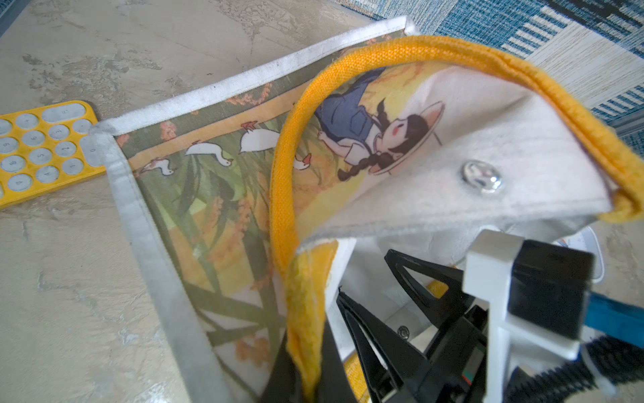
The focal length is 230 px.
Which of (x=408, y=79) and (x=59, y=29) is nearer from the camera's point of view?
(x=408, y=79)

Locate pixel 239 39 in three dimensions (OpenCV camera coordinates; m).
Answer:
(-0.111, -0.222, 0.343)

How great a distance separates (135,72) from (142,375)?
0.318 metres

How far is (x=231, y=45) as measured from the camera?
336 mm

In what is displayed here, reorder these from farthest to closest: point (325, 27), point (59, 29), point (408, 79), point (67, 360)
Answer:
1. point (325, 27)
2. point (59, 29)
3. point (67, 360)
4. point (408, 79)

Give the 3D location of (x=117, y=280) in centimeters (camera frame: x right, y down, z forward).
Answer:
(-18.9, 7.7, 21.8)

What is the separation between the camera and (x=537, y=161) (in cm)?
6.4

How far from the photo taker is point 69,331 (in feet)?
0.654

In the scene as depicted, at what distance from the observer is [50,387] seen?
7.34 inches

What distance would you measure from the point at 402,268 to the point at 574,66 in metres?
0.620

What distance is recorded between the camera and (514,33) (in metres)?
0.443

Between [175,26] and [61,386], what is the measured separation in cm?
39.9

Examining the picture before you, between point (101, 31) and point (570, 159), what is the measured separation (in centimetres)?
45.5

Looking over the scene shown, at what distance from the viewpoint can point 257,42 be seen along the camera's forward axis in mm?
350

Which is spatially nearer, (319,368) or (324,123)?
(319,368)

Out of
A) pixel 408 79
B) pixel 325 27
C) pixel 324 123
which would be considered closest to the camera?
pixel 408 79

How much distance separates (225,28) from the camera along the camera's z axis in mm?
342

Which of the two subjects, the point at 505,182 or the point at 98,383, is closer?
the point at 505,182

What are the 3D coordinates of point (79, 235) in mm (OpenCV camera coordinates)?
(-229, 37, 221)

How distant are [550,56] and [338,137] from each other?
630 mm

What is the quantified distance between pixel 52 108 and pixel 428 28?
605mm

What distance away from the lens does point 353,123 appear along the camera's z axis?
0.129 meters

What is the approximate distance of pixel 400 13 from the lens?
1.445 feet
